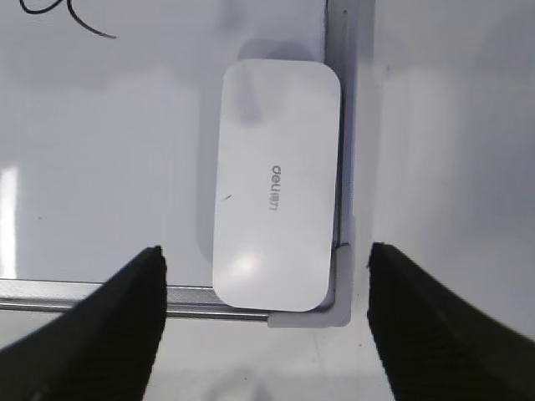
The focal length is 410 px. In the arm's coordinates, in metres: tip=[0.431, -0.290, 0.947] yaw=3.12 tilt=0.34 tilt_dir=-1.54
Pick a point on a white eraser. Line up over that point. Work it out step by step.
White eraser: at (275, 185)
Spot straight below the gripper: (265, 220)
Error right in the image ≈ 0.005 m
Error up in the image ≈ 0.018 m
Image right, in the arm's axes = (cos(yaw), sin(yaw)) = (cos(3.12), sin(3.12)) = (-1.000, 0.022)
Image up, in the arm's axes = (-sin(yaw), cos(yaw)) = (-0.022, -1.000)
Move = error right × image right + error up × image up = 0.005 × (-1.000, 0.022) + 0.018 × (-0.022, -1.000) = (-0.005, -0.018) m
Goal = tip + move = (0.431, -0.290) + (-0.005, -0.018) = (0.426, -0.308) m
Distance to move = √((-0.005)² + (-0.018)²) = 0.019 m
Lined up before moving (within 0.02 m)? 0.019 < 0.02, so yes
